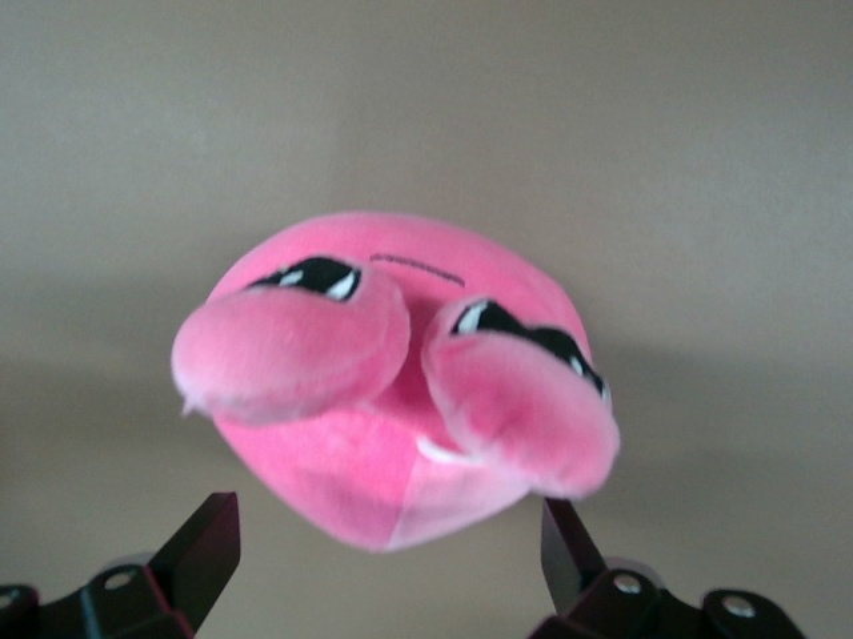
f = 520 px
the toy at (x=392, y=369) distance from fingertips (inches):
2.1
